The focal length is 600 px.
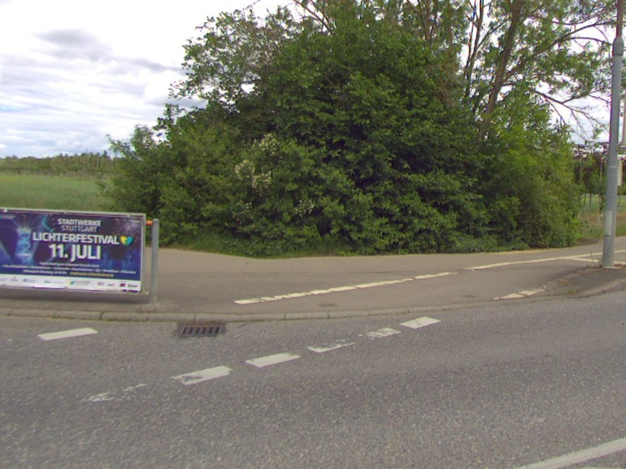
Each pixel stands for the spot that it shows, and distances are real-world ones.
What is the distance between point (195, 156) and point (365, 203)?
3.88 metres

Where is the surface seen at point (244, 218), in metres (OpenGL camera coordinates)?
(-1.51, 0.35, -13.60)

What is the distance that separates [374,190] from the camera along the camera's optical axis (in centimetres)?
1389

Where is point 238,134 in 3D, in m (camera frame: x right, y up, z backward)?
(-1.83, 2.39, -14.87)

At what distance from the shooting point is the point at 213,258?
11.8 metres

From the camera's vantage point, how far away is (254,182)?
1291 centimetres

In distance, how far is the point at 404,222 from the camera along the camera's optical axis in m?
14.3

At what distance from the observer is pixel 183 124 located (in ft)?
49.2

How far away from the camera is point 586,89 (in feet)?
67.1

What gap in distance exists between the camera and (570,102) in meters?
21.0

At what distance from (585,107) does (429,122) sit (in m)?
10.9

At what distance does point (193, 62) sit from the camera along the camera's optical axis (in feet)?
47.1

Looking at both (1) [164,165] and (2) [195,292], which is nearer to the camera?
(2) [195,292]

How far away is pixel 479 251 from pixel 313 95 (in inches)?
213

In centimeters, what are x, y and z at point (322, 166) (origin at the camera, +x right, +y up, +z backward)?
(23, 145, -1324)

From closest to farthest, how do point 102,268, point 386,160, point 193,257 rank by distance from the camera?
point 102,268 → point 193,257 → point 386,160

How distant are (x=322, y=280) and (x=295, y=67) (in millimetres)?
5780

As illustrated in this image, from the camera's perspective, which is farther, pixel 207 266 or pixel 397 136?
pixel 397 136

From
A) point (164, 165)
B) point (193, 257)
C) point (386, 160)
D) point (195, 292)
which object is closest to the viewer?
point (195, 292)

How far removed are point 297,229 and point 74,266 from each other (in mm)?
6518

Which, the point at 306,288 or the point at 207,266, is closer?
the point at 306,288

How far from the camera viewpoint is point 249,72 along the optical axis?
655 inches

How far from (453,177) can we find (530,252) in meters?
2.60
